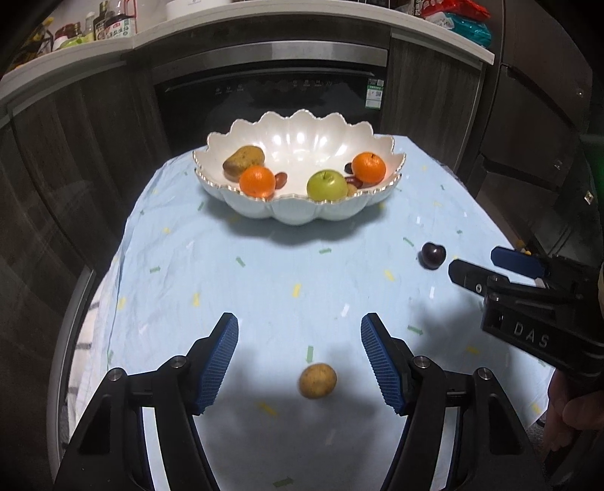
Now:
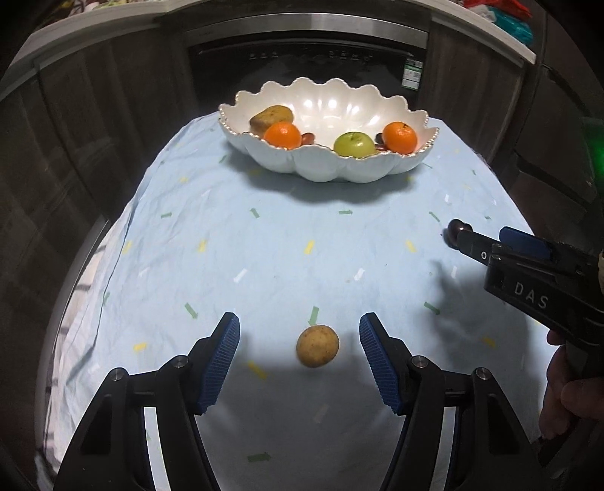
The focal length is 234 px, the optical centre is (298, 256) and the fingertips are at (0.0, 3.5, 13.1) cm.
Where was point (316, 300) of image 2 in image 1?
[310, 340]
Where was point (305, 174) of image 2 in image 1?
[283, 220]
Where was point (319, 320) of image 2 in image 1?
[315, 357]
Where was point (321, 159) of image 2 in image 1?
[299, 207]
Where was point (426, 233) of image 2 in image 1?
[402, 259]
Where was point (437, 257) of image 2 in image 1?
[415, 282]
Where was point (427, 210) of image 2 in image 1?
[401, 236]
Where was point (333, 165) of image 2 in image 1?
[310, 210]
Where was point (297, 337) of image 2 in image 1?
[298, 376]
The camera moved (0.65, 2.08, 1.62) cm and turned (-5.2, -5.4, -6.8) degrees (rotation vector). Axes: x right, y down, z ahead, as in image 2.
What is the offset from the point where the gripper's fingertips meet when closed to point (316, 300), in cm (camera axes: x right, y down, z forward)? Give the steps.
Match in image 1: (310, 340)
Lens distortion: too large to triangulate
Depth by eye ~ 17.1 cm
Right of the camera = (x - centre x) * depth / focal length = (316 - 298) * 17.1 / 234 = 1.3 cm
Down from the camera = (y - centre y) * depth / focal length = (300 - 256) * 17.1 / 234 = 3.2 cm
Offset = (right, down, depth) - fingertips = (1.3, 3.2, 17.1) - (0.0, 3.5, 13.1) = (1.3, -0.3, 4.0) cm
Between the fingers? no
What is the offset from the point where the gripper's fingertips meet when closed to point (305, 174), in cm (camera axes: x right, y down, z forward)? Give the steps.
Match in image 1: (283, 220)
Lens distortion: too large to triangulate
Depth by eye ~ 21.4 cm
Right of the camera ~ 0.6 cm
Down from the camera ~ -7.8 cm
Offset = (right, down, depth) - fingertips = (0.6, -7.8, 21.4) - (0.0, 3.5, 13.1) = (0.6, -11.3, 8.3) cm
Between the fingers? no
